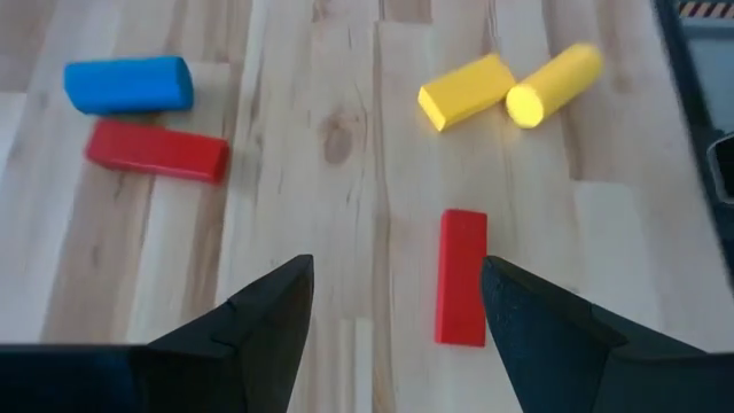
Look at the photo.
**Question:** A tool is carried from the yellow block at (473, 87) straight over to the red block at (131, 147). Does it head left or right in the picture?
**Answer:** left

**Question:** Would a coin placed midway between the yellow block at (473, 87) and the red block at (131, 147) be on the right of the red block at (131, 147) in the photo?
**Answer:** yes

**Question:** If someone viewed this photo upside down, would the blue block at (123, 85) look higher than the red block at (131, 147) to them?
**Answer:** no

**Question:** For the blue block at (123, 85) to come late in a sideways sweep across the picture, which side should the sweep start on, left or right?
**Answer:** right

